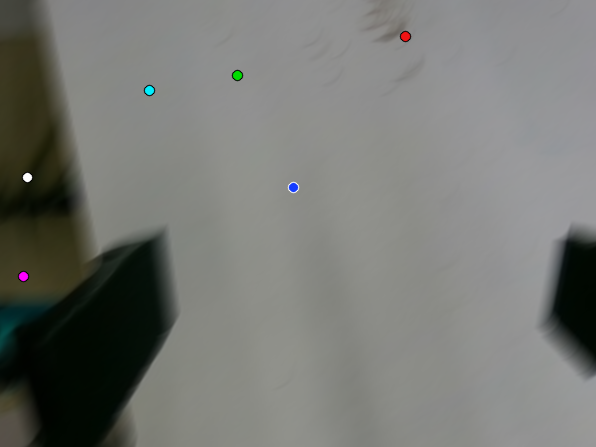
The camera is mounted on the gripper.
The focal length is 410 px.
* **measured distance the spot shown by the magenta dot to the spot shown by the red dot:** 389 mm
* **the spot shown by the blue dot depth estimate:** 271 mm
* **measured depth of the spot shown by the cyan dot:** 284 mm
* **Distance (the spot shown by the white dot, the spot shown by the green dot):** 305 mm
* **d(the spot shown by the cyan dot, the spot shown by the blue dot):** 121 mm
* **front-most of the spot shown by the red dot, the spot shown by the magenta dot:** the spot shown by the red dot
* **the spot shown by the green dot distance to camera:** 285 mm
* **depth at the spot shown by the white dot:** 448 mm
